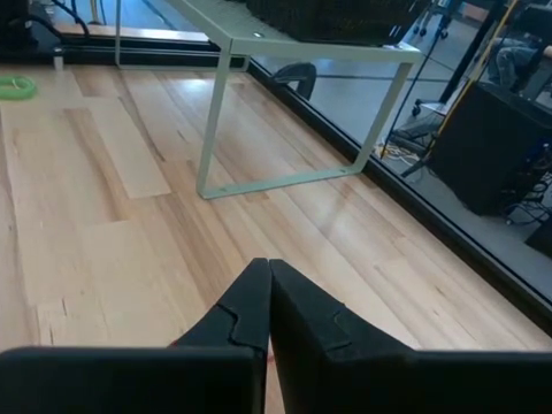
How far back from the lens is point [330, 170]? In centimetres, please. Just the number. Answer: 47.3
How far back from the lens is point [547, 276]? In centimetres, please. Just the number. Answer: 196.3
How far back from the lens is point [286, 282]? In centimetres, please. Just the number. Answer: 8.8
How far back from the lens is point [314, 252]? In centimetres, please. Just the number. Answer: 34.9
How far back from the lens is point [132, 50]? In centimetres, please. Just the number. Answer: 55.8
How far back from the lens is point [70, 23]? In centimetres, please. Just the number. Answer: 56.7
